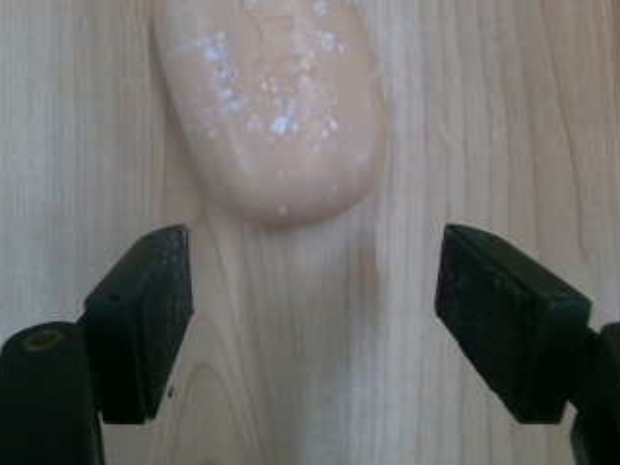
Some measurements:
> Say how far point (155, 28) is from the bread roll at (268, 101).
Approx. 4 cm
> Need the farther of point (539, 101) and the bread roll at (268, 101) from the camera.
Point (539, 101)
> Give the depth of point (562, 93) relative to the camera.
Approx. 15 cm
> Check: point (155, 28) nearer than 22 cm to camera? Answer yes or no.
Yes
